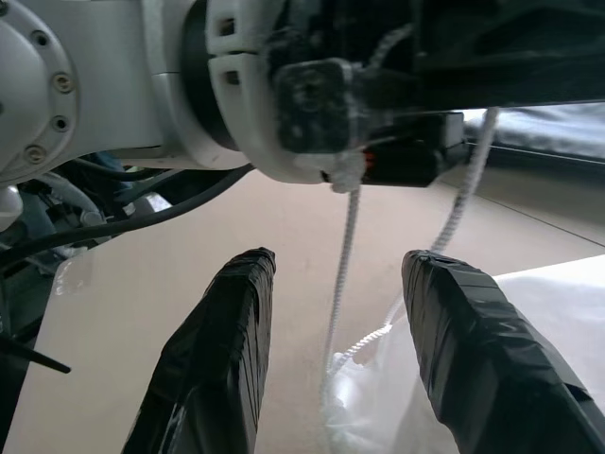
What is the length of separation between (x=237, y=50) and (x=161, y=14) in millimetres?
26

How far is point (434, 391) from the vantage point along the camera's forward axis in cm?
7.2

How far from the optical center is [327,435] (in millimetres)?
186

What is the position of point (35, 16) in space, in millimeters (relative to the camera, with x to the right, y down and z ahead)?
(-61, -51, 89)

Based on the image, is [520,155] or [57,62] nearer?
[57,62]

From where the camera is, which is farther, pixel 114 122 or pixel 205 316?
pixel 114 122

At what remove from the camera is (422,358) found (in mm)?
81

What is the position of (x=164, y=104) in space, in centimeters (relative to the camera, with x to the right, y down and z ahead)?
(-3.5, -3.4, 10.1)

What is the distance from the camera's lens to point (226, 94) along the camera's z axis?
90mm

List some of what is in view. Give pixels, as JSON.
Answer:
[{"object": "white cord", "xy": [344, 269]}]

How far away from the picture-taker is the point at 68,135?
101mm

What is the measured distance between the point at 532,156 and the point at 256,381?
0.940ft

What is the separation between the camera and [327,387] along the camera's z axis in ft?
0.68

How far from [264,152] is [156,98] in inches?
1.37

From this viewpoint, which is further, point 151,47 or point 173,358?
point 151,47

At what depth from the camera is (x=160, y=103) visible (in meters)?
0.10

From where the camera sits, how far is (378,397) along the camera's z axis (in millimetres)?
192
